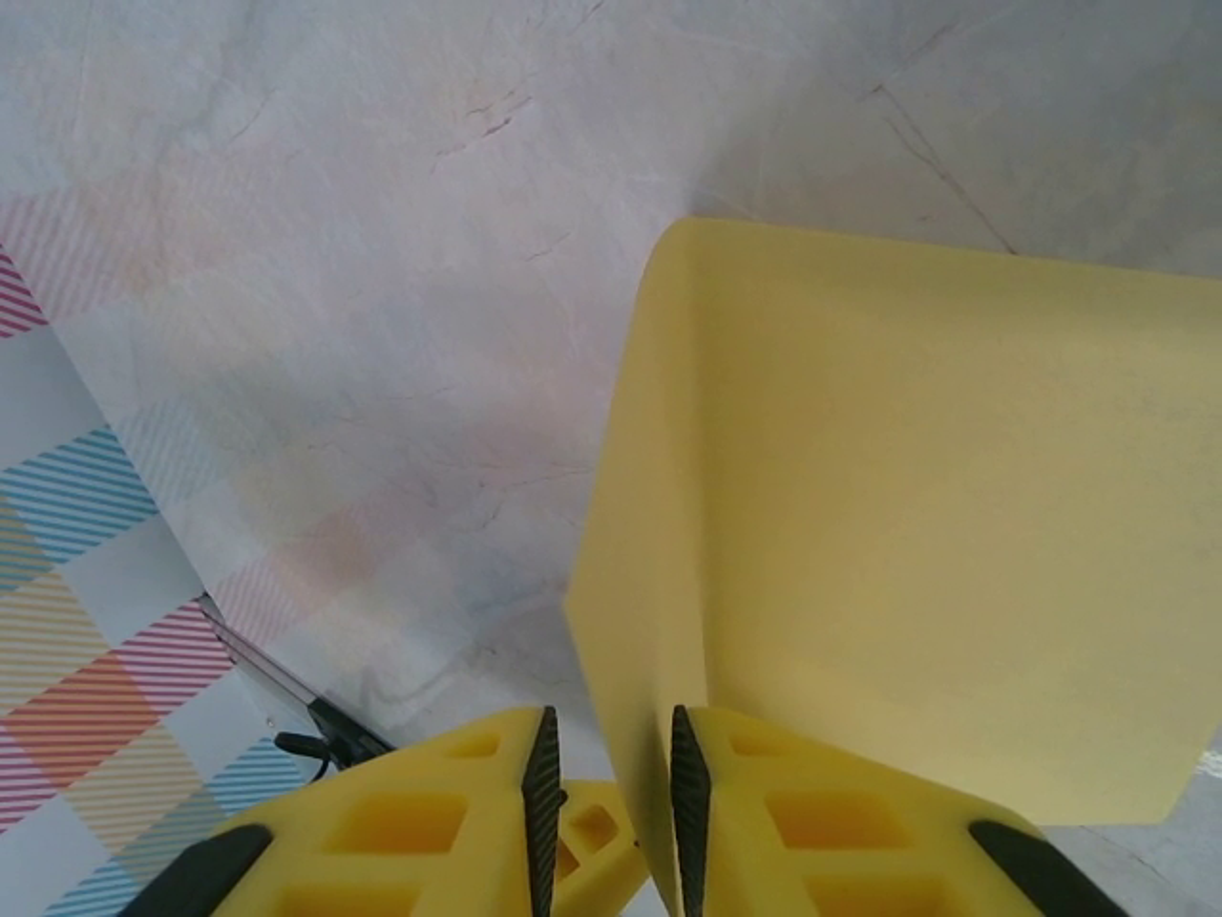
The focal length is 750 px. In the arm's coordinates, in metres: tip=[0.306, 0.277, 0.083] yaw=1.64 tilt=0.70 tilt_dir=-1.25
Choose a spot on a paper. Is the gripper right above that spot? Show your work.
Paper: pixel (917, 537)
Where the gripper would land: (847, 485)
Gap right in the image: about 0.014 m
Gap up in the image: about -0.006 m
Image right, in the arm's axes = (cos(yaw), sin(yaw)) = (cos(1.64), sin(1.64)) = (-0.069, 0.998)
Image up, in the arm's axes = (-sin(yaw), cos(yaw)) = (-0.998, -0.069)
Move = gap right * image right + gap up * image up = 0.014 * (-0.069, 0.998) + (-0.006) * (-0.998, -0.069) = (0.005, 0.014) m
Target = tip + move = (0.306, 0.277) + (0.005, 0.014) = (0.311, 0.291) m
Length of the move = sqrt(0.005^2 + 0.014^2) = 0.015 m
Lined up (within 0.02 m)? 0.015 < 0.02, so yes
